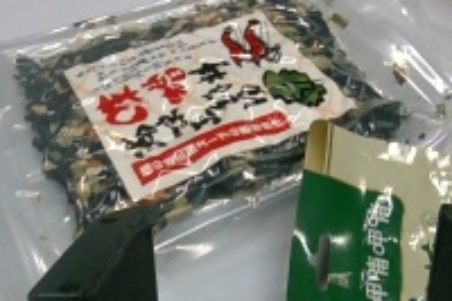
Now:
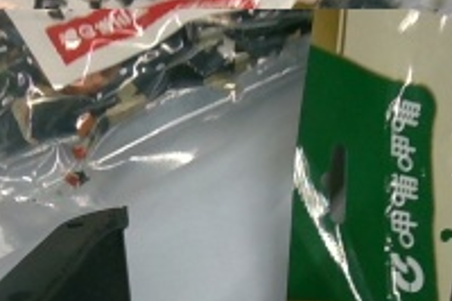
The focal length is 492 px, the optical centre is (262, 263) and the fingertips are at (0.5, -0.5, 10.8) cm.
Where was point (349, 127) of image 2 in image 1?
[334, 224]
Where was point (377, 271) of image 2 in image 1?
out of view
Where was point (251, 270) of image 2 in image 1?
out of view
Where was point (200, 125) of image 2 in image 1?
[229, 224]
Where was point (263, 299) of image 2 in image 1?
out of view
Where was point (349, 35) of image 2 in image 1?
[333, 162]
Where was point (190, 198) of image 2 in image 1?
[219, 274]
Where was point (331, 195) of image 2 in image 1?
[319, 270]
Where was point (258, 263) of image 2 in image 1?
out of view
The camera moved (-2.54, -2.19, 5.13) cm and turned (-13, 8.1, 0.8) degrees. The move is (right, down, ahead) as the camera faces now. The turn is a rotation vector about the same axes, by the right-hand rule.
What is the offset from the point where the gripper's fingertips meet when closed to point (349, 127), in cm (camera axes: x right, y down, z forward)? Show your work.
In image 1: (334, 224)
Lens distortion: small
Without the rotation = (334, 224) rotated by (13, -8.1, -0.8) degrees = (264, 108)
Disparity in x = 264 - 349 = -85 px
Pixels from centre = 264 - 262 = 2 px
Depth = (focal length * move right - pixels from centre * move ahead) / disparity = (492 * (-2.54) - 2 * 5.13) / (-85) = (-1249.68 - 10.26) / (-85) = -1259.94 / (-85) = 14.8 cm
Right of the camera = (x - centre x) * depth / focal length = (349 - 262) * 14.8 / 492 = 2.6 cm
Down from the camera = (y - centre y) * depth / focal length = (127 - 263) * 14.8 / 492 = -4.1 cm
From the fingertips = (right, down, depth) - fingertips = (2.6, -4.1, 14.8) - (0.5, -0.5, 10.8) = (2.1, -3.6, 4.0) cm
Between the fingers? no
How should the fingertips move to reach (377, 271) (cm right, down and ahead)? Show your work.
In image 1: out of view, so can't triangulate
Estimated depth ≈ 14.2 cm
Right of the camera = (x - centre x) * depth / focal length = (377 - 262) * 14.2 / 492 = 3.3 cm
Down from the camera = (y - centre y) * depth / focal length = (271 - 263) * 14.2 / 492 = 0.2 cm
From the fingertips = (right, down, depth) - fingertips = (3.3, 0.2, 14.2) - (0.5, -0.5, 10.8) = (2.8, 0.7, 3.4) cm
Between the fingers? no
